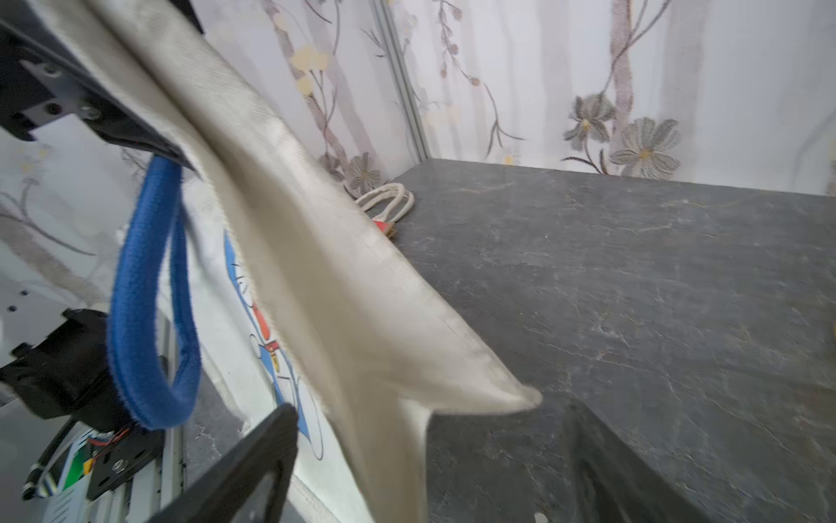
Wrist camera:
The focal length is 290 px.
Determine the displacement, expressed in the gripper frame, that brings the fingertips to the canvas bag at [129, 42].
left by 11.3 centimetres, up by 10.5 centimetres, forward by 6.8 centimetres
